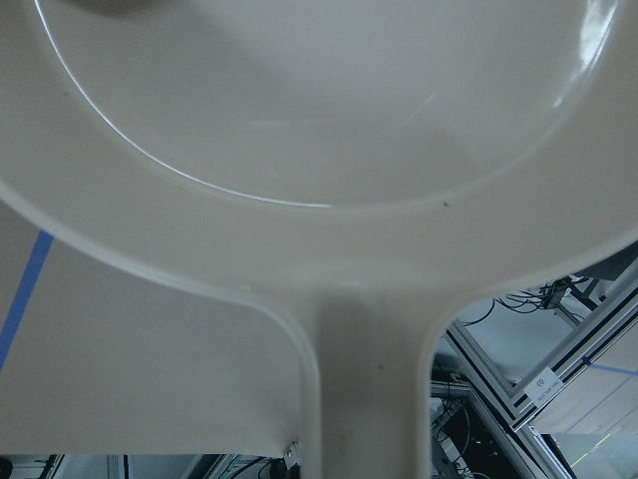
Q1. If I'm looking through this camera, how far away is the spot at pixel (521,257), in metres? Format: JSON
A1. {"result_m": 0.124}

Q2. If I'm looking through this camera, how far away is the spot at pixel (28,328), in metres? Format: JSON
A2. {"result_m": 0.376}

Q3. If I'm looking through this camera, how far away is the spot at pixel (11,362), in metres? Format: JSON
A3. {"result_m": 0.390}

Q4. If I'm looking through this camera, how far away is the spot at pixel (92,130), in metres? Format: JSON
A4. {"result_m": 0.142}

